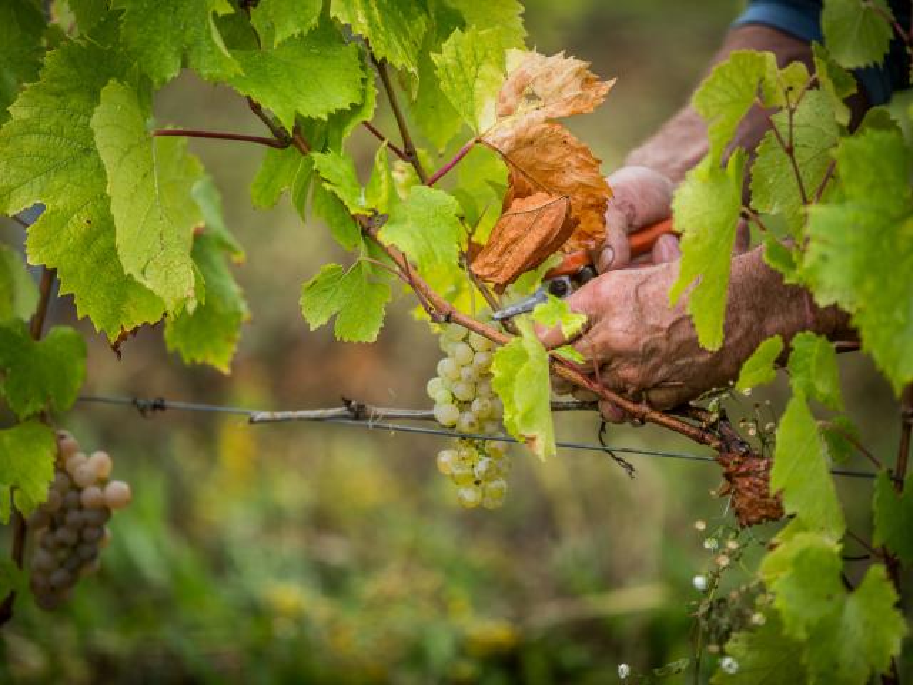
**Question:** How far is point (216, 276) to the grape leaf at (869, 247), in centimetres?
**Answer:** 58.4 cm

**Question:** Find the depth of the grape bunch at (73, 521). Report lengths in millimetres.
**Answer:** 1075 mm

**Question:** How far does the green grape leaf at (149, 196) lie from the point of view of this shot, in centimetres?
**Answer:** 83.5 cm

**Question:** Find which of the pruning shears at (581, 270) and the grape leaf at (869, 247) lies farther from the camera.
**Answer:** the pruning shears

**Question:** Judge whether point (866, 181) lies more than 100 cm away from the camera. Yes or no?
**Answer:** no

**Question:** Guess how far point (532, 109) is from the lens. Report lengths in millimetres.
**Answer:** 841 mm

